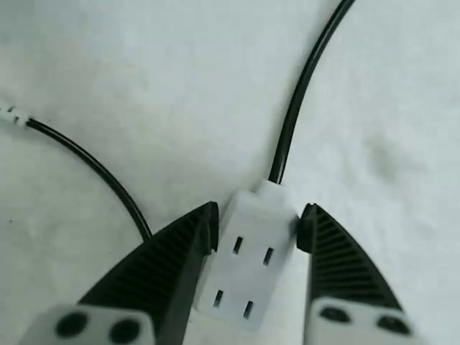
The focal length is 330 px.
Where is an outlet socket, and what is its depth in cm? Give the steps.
Position in the image: (248, 269)
Edge pixels: (225, 320), (276, 184)
Size in pixels = sqrt((276 - 225)^2 + (320 - 184)^2) = 145 px
Physical size ≈ 6.0 cm
Depth = focal length * physical size / size in pixels = 330 * 6.0 / 145 = 13.7 cm
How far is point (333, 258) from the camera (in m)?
0.097
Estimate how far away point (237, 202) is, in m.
0.128
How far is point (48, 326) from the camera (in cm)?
7.1
